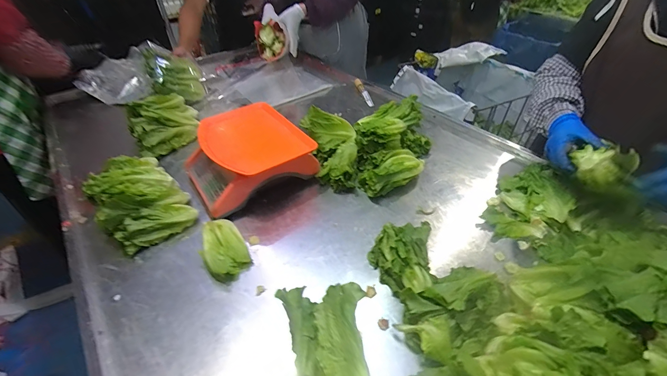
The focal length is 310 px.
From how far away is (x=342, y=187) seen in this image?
0.800 meters

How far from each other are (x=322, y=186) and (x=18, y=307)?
1625 millimetres

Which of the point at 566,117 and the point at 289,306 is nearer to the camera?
the point at 289,306

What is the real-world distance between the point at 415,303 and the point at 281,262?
283 mm

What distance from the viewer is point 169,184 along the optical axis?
725mm

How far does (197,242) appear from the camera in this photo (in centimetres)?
66.9

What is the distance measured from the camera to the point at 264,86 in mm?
1311

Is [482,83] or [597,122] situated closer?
[597,122]

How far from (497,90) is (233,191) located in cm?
178.9

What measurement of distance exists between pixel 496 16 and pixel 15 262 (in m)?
3.379

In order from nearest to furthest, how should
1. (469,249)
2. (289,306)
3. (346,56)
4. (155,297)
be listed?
(289,306) → (155,297) → (469,249) → (346,56)

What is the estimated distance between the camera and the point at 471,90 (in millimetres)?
2008

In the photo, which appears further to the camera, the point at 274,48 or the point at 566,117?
the point at 274,48

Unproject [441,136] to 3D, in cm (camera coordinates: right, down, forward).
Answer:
(36.3, -17.2, 102.1)

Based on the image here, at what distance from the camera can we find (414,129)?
38.77 inches

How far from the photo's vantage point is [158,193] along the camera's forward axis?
704mm

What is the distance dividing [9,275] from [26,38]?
4.440ft

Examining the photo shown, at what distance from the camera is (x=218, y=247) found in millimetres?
633

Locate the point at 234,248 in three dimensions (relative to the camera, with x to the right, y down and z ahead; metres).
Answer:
(-0.210, 0.127, 0.644)

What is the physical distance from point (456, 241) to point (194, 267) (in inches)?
22.22

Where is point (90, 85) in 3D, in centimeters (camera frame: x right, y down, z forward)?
(-96.7, -40.6, 121.5)

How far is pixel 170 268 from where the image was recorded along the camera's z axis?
0.630 m

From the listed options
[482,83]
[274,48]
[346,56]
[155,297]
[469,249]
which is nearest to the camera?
[155,297]
